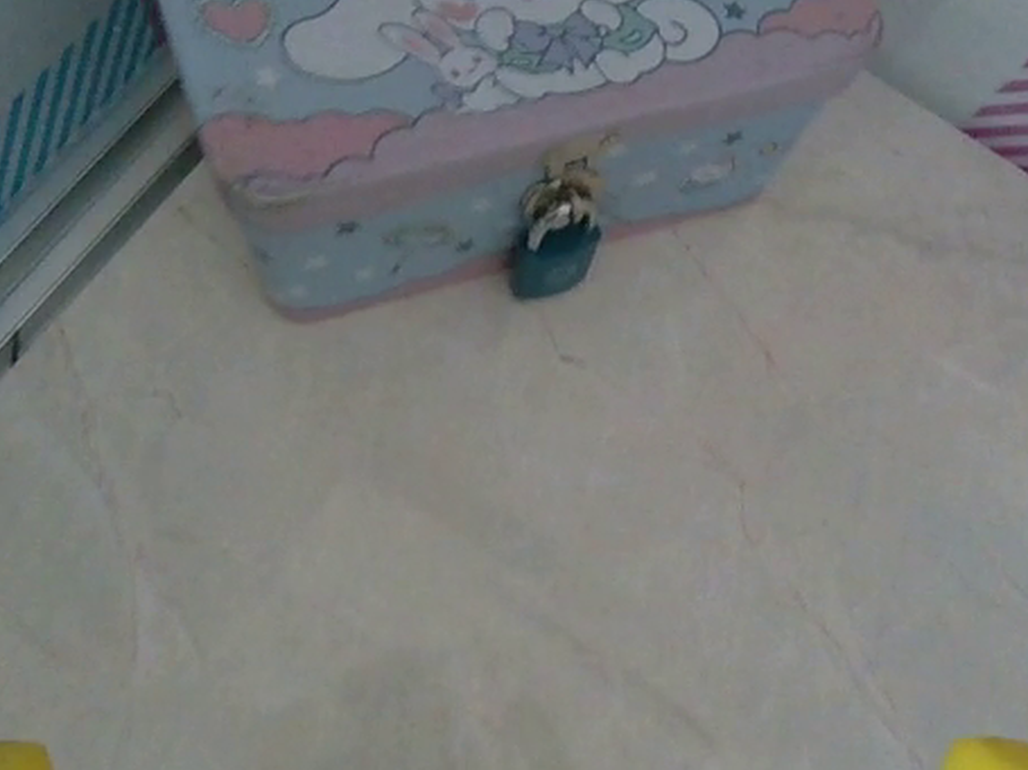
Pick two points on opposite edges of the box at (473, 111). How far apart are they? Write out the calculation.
Physical span ≈ 16.2 cm
Edge pixels: (195, 111), (816, 111)
Span in pixels = 816 − 195 = 621 px
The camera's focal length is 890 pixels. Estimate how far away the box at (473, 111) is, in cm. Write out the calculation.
Depth = focal length × physical span ÷ span in pixels = 890 × 16.2 ÷ 621 = 23.2 cm
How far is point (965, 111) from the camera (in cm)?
31.1
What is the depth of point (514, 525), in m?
0.260
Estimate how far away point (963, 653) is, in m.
0.262
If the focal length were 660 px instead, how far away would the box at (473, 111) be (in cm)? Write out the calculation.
Depth = focal length × physical span ÷ span in pixels = 660 × 16.2 ÷ 621 = 17.2 cm
